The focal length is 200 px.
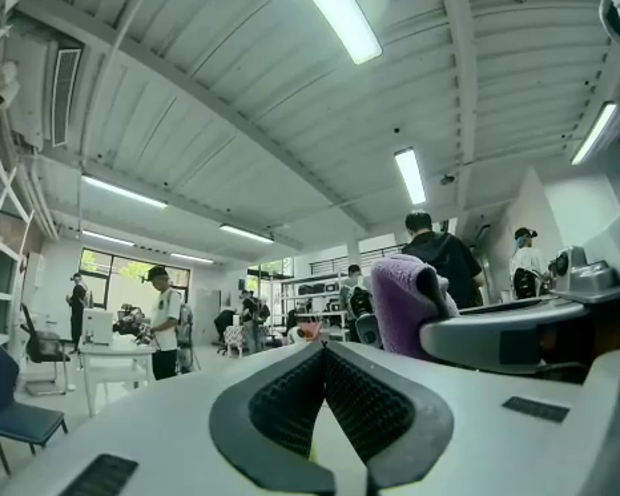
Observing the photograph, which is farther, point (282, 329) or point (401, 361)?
point (282, 329)

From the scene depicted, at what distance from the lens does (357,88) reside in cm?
157.8

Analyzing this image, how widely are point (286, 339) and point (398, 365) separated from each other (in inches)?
165.92

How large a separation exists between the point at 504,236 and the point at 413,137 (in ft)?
12.732

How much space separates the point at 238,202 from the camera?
3.469 meters

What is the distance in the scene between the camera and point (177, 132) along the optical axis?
6.223 feet

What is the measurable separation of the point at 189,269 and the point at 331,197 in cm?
473.9

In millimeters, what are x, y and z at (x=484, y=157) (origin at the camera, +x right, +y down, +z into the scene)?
(2579, -1340, 2208)

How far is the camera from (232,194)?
3210mm

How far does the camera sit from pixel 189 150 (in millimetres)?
2207

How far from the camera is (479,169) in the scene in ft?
8.115

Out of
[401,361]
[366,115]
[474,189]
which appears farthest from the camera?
[474,189]

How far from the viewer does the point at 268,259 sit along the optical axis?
528.4 centimetres

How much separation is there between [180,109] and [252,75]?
856 millimetres

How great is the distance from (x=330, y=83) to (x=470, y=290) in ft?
6.740

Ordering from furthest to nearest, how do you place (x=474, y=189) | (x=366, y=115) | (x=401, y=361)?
(x=474, y=189)
(x=366, y=115)
(x=401, y=361)

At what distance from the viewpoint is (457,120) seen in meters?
1.779

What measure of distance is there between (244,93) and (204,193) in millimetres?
1965

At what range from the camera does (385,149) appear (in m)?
2.372

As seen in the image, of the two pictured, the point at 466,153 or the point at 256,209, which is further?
the point at 256,209

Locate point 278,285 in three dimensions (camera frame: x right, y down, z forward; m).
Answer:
(-0.810, 0.963, 5.108)

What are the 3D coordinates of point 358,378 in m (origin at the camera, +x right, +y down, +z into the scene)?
(0.021, 0.058, 0.078)

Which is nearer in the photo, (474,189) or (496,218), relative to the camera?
(474,189)
